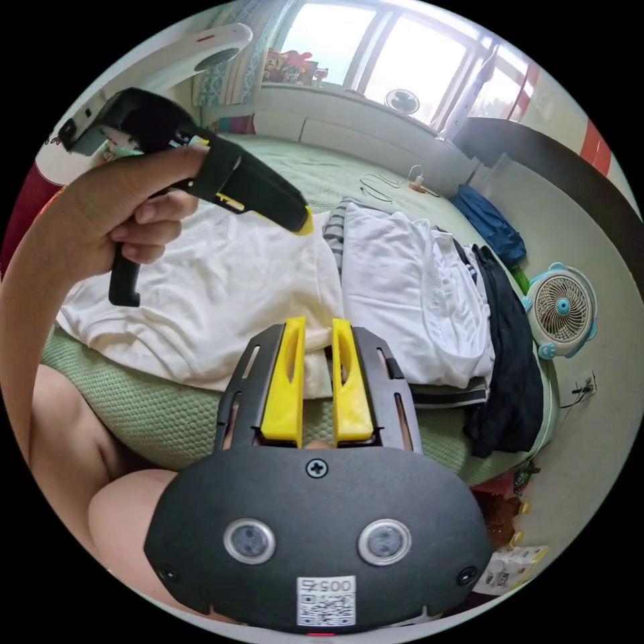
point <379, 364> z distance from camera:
83 mm
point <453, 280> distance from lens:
227 mm
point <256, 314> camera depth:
207 mm
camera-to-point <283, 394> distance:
71 mm
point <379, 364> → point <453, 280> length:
230 mm
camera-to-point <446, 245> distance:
273 mm
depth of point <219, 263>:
232 mm
